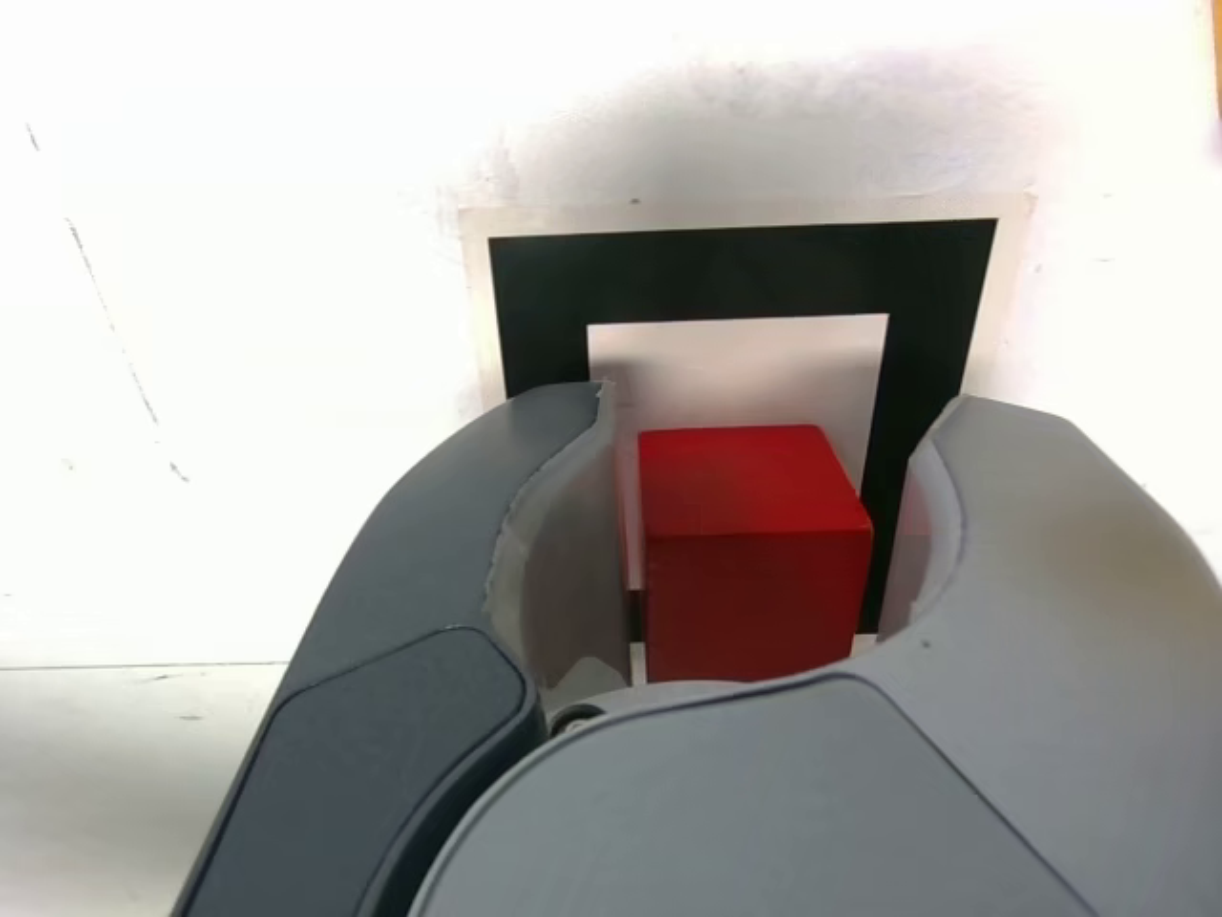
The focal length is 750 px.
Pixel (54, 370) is 0 millimetres above the table.
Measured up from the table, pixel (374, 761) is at 103 millimetres.
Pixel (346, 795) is 106 millimetres above the table.
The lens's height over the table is 145 millimetres.
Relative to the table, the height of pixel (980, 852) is 116 millimetres.
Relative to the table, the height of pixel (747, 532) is 41 millimetres.
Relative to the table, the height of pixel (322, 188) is 0 millimetres.
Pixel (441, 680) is 95 millimetres above the table.
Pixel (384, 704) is 97 millimetres above the table.
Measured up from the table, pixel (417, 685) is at 95 millimetres.
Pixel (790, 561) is 42 millimetres above the table.
